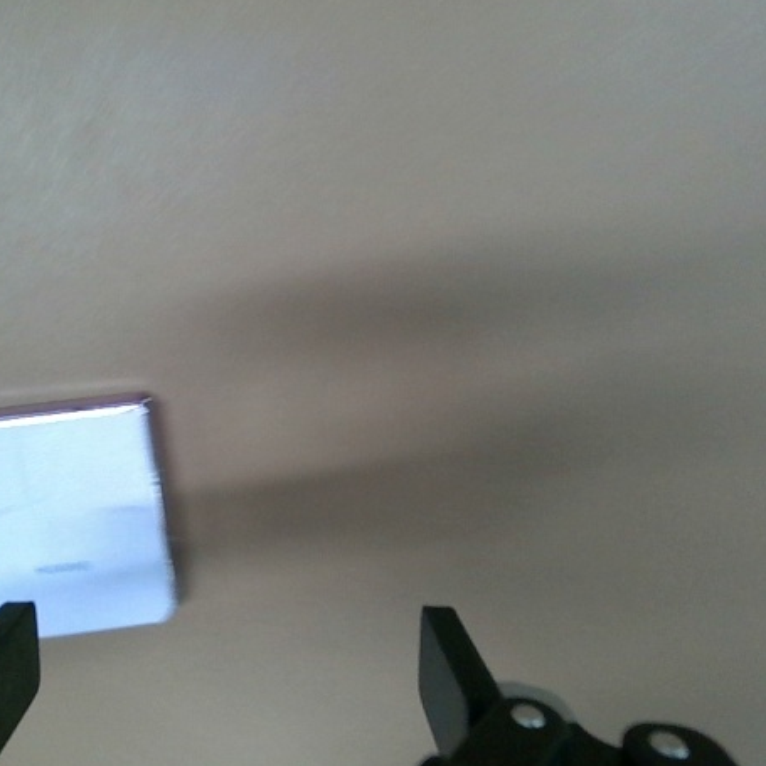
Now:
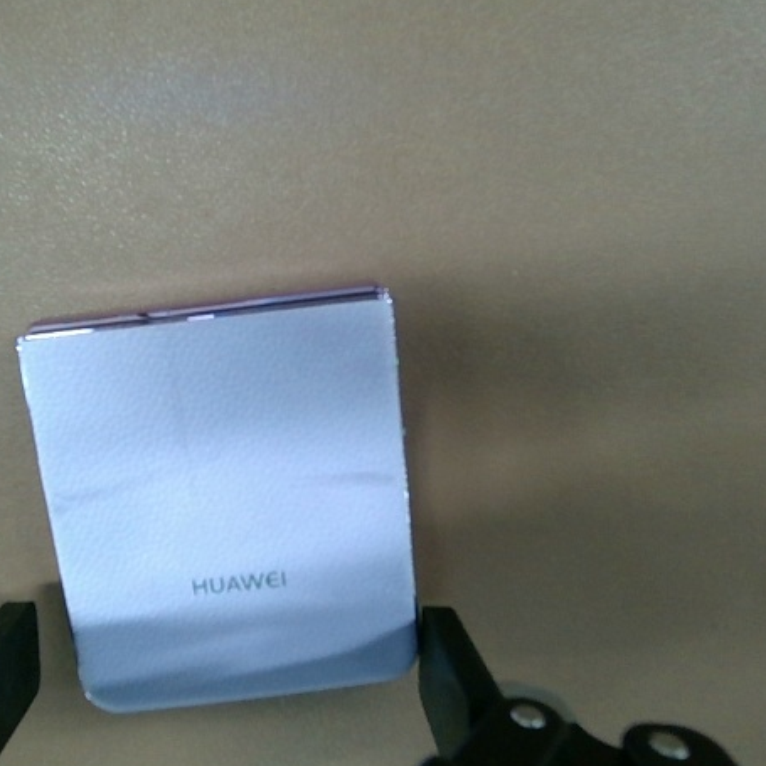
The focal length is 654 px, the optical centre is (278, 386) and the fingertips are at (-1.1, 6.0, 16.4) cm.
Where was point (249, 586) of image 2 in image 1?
[68, 570]
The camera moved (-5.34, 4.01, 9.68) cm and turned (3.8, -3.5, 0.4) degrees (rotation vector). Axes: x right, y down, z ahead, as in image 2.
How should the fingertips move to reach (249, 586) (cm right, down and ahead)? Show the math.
In image 1: (68, 570)
Lens distortion: small
With the camera's turn undone = (68, 570) rotated by (-3.8, 3.5, -0.4) degrees = (109, 615)
Disparity in x = 109 - 249 = -140 px
Pixels from centre = 109 - 278 = -169 px
Depth = (focal length * move right - pixels from centre * move ahead) / disparity = (654 * (-5.34) - (-169) * 9.68) / (-140) = (-3492.36 - (-1635.92)) / (-140) = -1856.44 / (-140) = 13.3 cm
Right of the camera = (x - centre x) * depth / focal length = (249 - 278) * 13.3 / 654 = -0.6 cm
Down from the camera = (y - centre y) * depth / focal length = (586 - 386) * 13.3 / 654 = 4.1 cm
From the fingertips = (right, down, depth) - fingertips = (-0.6, 4.1, 13.3) - (-1.1, 6.0, 16.4) = (0.5, -1.9, -3.1) cm
Between the fingers? no
